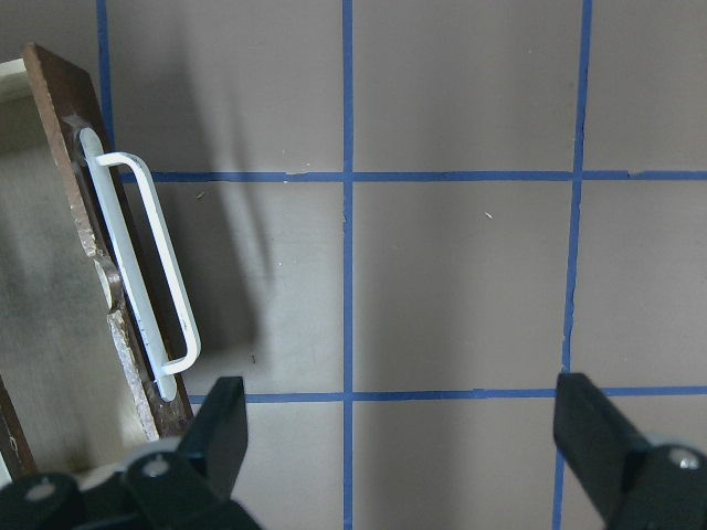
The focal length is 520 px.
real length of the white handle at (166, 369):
16.3 cm
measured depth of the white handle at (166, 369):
38.0 cm
